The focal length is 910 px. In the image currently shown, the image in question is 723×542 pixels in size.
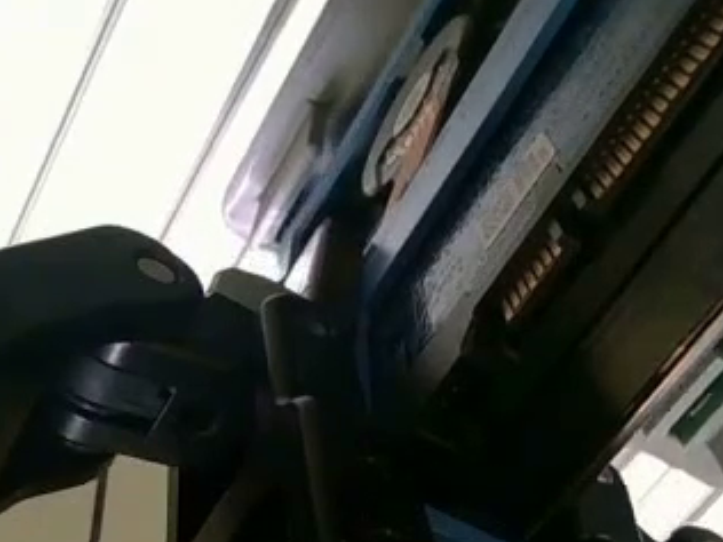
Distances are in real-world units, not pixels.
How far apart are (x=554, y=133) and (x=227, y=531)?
62mm

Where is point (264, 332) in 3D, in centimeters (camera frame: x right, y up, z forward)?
(-1.3, -0.8, 11.8)

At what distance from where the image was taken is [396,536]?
3.43 inches

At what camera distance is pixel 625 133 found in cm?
10.3

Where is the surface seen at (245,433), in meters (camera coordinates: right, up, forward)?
(-0.015, -0.021, 0.114)

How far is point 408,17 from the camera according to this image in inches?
9.82

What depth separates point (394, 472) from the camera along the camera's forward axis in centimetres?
9.7

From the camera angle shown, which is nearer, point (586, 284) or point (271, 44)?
point (586, 284)

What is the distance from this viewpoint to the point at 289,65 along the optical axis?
260 mm

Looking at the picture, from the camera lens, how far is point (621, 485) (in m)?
0.127

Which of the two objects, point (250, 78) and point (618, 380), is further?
point (250, 78)

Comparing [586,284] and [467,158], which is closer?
[586,284]

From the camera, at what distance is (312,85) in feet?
0.847

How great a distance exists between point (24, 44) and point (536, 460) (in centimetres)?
20.6

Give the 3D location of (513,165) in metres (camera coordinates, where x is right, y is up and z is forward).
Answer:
(0.020, 0.014, 0.122)

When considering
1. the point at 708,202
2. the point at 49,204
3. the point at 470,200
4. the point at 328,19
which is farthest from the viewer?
the point at 49,204

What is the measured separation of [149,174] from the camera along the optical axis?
0.274 m

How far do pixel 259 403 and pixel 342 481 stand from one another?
0.076 feet

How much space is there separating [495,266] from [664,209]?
2.2 cm

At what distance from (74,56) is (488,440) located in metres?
0.193

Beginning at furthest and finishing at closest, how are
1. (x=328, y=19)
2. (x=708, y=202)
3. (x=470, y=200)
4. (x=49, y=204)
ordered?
1. (x=49, y=204)
2. (x=328, y=19)
3. (x=470, y=200)
4. (x=708, y=202)

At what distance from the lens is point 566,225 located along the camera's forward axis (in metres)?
0.107
